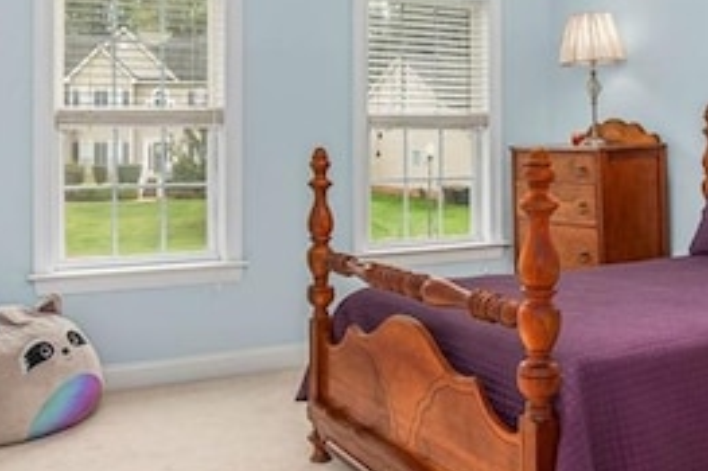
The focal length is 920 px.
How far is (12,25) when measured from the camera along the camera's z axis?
14.6 ft

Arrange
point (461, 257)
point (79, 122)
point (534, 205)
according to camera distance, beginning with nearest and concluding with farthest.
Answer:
point (534, 205)
point (79, 122)
point (461, 257)

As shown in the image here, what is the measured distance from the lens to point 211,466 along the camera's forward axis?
11.6ft

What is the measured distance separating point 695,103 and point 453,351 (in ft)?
8.34

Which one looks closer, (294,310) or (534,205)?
(534,205)

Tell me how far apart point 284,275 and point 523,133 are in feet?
5.71

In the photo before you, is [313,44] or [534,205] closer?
[534,205]

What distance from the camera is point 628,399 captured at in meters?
2.21

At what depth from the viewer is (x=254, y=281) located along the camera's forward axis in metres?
4.93

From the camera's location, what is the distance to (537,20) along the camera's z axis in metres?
5.55

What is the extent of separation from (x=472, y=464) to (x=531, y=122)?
3.48m

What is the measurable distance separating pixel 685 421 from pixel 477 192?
11.1ft

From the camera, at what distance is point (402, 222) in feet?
17.7

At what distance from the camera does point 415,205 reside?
544 centimetres

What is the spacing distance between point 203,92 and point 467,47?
5.31 feet

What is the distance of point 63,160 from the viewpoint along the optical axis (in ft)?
15.2

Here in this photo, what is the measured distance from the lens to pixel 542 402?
7.02ft

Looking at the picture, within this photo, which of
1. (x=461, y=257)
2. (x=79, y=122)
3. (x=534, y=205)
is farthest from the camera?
(x=461, y=257)

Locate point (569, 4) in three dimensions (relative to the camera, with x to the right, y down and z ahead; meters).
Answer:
(1.30, -1.40, 5.41)

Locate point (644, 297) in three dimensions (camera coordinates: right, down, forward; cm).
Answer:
(97, 21, 299)

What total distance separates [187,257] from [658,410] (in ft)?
10.2

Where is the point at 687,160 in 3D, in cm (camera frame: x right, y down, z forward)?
(173, -39, 458)
